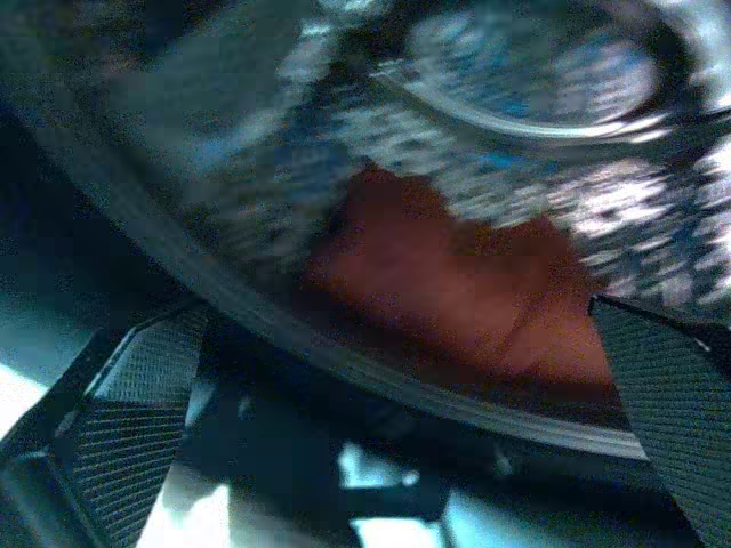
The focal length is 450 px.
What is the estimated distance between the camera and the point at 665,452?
0.085 meters

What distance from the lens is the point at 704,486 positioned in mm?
77

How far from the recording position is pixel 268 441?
191 millimetres

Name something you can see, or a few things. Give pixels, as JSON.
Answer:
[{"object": "red cloth", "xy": [457, 287]}, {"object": "drum", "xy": [284, 159]}]

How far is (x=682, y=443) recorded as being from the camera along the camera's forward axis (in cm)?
8.1

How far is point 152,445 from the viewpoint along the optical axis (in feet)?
0.262

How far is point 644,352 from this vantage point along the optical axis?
0.298 ft

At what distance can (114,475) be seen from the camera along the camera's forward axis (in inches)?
2.69
